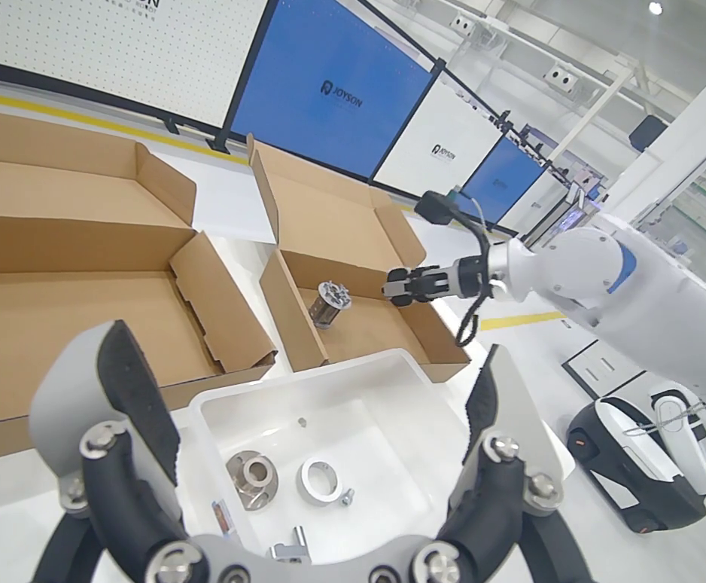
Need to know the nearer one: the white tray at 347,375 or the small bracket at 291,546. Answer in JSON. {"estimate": "small bracket"}
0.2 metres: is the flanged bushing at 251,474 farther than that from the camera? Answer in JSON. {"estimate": true}
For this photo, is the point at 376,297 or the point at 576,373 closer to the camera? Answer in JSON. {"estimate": "point at 376,297"}
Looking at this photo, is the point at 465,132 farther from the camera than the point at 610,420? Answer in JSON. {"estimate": true}
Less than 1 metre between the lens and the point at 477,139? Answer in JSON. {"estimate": false}
